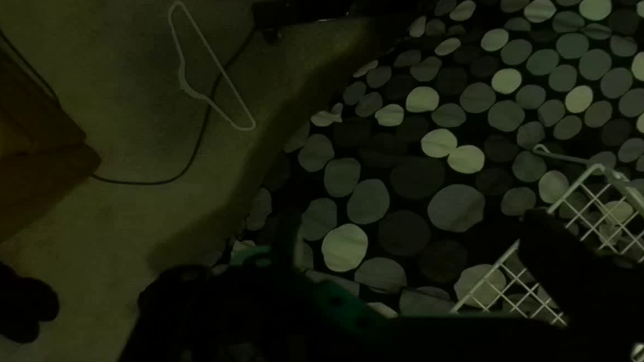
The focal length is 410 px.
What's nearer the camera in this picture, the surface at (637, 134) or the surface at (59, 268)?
the surface at (637, 134)
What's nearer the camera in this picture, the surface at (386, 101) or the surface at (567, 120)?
the surface at (567, 120)
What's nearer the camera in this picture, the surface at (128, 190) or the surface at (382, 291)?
the surface at (382, 291)
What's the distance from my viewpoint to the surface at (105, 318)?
approx. 1.479 metres
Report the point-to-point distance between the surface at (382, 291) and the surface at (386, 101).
approx. 0.327 metres
